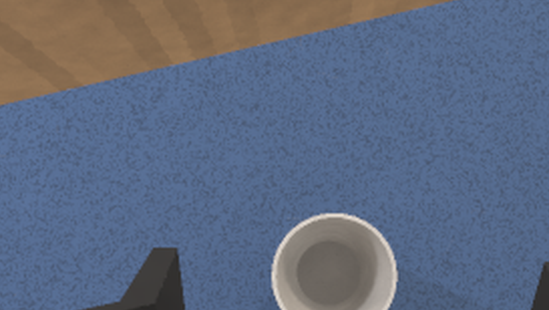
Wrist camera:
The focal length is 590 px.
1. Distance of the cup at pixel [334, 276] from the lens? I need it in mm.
510 millimetres or so.
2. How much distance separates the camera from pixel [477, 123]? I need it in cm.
53.2 centimetres, roughly.
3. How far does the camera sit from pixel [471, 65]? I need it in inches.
Roughly 21.3 inches.
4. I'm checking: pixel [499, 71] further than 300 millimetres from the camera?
yes
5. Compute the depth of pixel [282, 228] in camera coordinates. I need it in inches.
I'd say 20.6 inches.
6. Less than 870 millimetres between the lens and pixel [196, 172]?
yes
